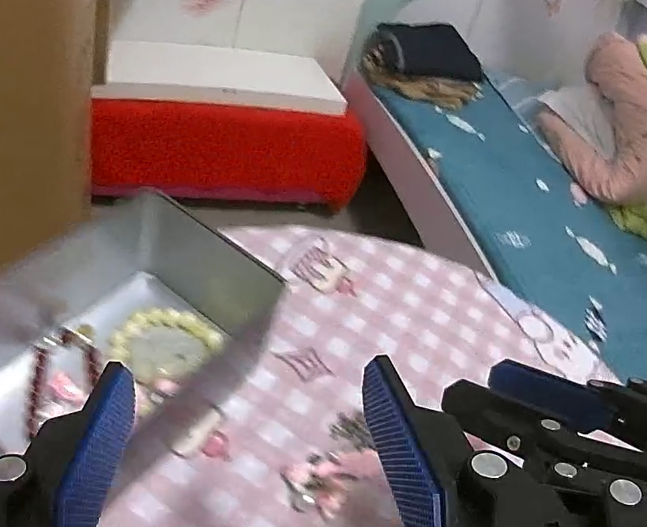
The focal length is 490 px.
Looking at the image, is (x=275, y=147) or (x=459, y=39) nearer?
(x=275, y=147)

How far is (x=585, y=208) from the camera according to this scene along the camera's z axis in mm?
1249

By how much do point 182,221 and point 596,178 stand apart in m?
1.388

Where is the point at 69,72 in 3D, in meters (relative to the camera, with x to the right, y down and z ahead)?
(-0.382, -0.297, 0.636)

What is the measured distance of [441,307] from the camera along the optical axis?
0.348 meters

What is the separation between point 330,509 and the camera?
0.221 meters

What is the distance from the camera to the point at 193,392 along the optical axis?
0.629ft

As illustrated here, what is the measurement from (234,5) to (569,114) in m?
1.093

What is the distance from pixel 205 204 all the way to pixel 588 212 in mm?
1116

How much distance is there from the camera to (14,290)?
18.8cm

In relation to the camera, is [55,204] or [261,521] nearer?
[261,521]

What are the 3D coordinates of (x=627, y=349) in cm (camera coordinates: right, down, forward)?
(64.8, 17.7, 87.3)

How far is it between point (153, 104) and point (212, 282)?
3.233 feet

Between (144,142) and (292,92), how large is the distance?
40.9cm

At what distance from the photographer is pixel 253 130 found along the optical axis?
120.3cm

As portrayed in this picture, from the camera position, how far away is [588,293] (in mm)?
958

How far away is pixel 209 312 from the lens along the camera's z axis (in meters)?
0.273

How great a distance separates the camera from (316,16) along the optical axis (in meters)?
1.377

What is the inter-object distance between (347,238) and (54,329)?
0.218 metres

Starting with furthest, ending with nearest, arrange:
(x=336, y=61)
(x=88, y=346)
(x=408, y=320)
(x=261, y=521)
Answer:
(x=336, y=61), (x=408, y=320), (x=88, y=346), (x=261, y=521)

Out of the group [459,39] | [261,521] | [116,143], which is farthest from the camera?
[459,39]

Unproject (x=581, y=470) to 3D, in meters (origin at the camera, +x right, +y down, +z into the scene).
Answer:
(0.069, 0.053, 0.107)

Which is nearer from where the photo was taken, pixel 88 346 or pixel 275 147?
pixel 88 346
